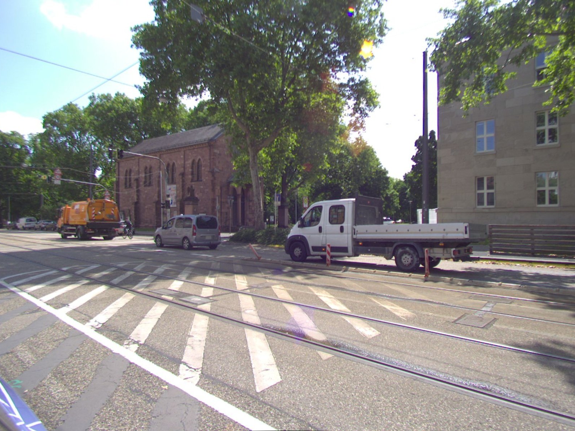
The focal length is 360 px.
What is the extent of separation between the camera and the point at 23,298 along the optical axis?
7.49 meters

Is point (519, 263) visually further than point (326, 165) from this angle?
No

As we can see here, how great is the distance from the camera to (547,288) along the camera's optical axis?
26.1 feet

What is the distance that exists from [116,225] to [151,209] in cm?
1817

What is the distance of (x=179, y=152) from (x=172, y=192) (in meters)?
4.70

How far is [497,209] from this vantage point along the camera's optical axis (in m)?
22.3

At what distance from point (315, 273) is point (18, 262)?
12.3 m

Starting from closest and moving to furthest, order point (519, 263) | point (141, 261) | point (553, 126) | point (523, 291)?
1. point (523, 291)
2. point (519, 263)
3. point (141, 261)
4. point (553, 126)

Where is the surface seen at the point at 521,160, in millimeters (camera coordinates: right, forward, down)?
(14065, 21526, -3201)

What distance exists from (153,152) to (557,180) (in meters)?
40.7

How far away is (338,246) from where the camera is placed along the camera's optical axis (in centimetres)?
1172

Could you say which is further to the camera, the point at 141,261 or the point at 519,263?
the point at 141,261

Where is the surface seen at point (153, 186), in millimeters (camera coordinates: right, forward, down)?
(-16693, 44884, -3471)

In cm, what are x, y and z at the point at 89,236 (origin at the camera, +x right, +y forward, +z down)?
(-1447, 2625, 148)

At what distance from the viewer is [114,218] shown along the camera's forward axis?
1093 inches

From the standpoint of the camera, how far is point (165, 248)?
1923 cm

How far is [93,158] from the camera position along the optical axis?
64576 mm

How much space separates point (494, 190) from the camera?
887 inches

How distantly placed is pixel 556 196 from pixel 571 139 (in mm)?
6601

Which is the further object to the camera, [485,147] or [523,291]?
[485,147]

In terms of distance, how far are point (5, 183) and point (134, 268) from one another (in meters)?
81.1

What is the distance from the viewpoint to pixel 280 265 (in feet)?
40.0

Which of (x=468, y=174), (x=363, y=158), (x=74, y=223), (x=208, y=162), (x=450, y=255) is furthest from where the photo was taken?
(x=363, y=158)
